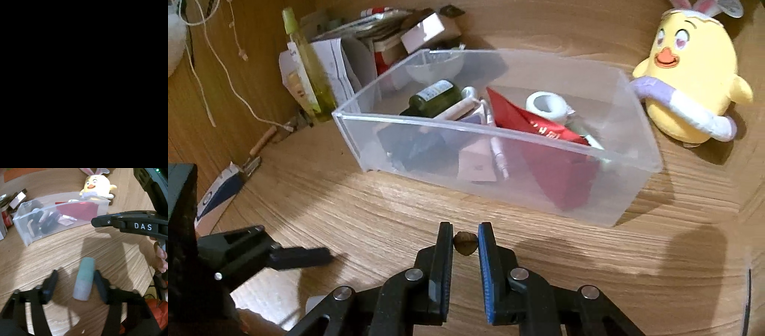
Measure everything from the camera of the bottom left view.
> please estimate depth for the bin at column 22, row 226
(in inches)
About 4.6 in
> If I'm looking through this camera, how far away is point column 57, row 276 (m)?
About 0.110 m
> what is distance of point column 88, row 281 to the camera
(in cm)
About 10.2 cm
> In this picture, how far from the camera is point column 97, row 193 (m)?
About 0.282 m
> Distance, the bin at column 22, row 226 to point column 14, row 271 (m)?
About 0.095 m
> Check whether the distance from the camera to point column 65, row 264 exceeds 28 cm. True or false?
False
